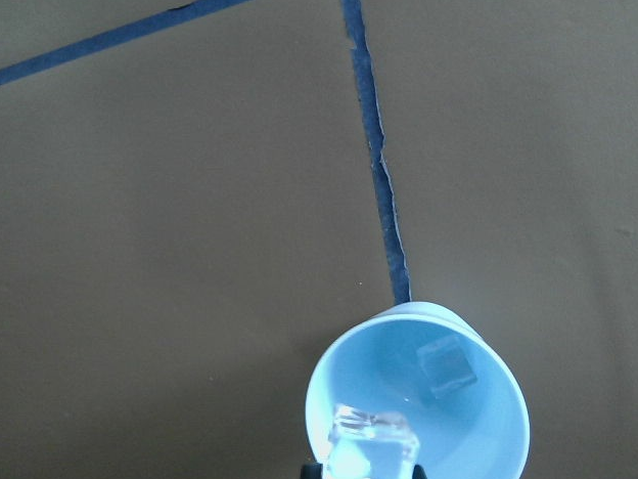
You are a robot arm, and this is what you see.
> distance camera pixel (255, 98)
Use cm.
26.0
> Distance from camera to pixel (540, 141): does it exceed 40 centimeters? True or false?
false
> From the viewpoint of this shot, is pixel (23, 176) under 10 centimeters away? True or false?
false
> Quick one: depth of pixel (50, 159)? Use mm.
297
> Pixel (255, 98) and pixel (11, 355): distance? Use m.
0.234
